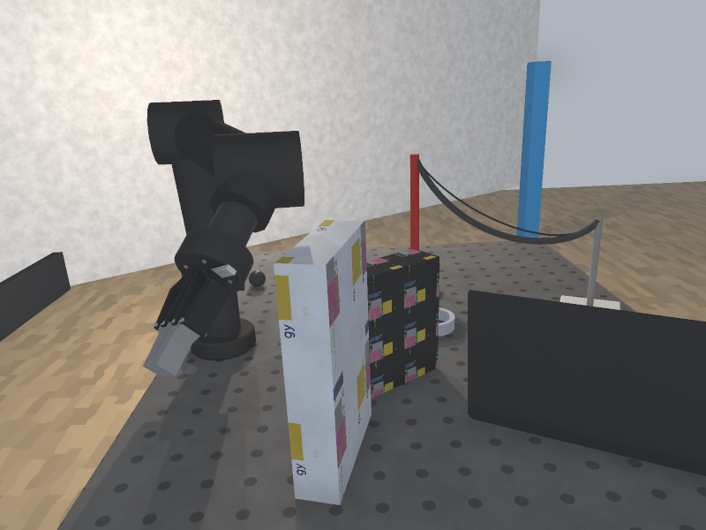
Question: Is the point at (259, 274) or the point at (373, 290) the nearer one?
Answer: The point at (373, 290)

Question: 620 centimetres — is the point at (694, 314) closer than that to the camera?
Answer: Yep

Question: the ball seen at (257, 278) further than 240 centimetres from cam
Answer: Nope

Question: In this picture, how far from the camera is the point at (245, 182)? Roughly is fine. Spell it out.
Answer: Sixty-one centimetres

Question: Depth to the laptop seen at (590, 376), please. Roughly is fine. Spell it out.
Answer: Sixty-six centimetres

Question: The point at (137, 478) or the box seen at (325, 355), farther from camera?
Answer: The point at (137, 478)

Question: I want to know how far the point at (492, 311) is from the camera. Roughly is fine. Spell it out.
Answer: Sixty-nine centimetres

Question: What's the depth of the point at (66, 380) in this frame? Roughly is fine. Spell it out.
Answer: Two hundred thirteen centimetres

